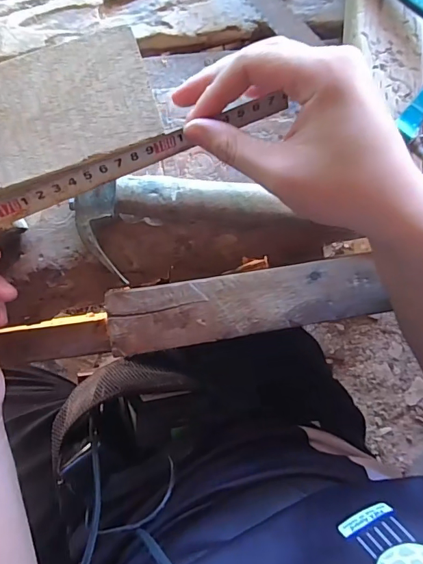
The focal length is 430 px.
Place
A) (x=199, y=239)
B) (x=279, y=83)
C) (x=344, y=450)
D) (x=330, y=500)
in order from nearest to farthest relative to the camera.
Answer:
(x=279, y=83) < (x=330, y=500) < (x=199, y=239) < (x=344, y=450)

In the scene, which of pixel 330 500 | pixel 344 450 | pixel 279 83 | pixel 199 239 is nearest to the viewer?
pixel 279 83

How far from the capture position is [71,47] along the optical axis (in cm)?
23.9

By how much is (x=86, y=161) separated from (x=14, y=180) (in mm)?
42

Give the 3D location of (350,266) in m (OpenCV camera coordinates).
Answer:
(0.106, -0.014, 0.340)

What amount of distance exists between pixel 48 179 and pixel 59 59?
0.227 ft

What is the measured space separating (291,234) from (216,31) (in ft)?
0.57

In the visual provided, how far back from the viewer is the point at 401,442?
1.10 m

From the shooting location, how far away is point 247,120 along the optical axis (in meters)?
0.26

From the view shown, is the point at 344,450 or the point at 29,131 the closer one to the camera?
the point at 29,131

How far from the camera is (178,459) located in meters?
0.38

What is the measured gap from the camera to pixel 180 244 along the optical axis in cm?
34.2

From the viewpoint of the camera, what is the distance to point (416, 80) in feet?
1.05

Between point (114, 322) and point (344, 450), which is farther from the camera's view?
point (344, 450)

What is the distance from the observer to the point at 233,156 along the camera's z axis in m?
0.24

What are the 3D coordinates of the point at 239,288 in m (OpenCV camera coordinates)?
(0.020, 0.003, 0.336)

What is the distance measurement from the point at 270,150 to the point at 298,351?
1.076ft

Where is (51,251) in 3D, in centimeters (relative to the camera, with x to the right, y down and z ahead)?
(-12.6, -2.5, 32.8)

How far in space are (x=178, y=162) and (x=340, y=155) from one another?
153 mm

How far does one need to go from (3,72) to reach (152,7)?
0.515 ft

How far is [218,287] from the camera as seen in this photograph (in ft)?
1.09

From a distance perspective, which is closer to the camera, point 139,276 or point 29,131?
point 29,131

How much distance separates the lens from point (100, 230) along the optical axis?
32.9 cm
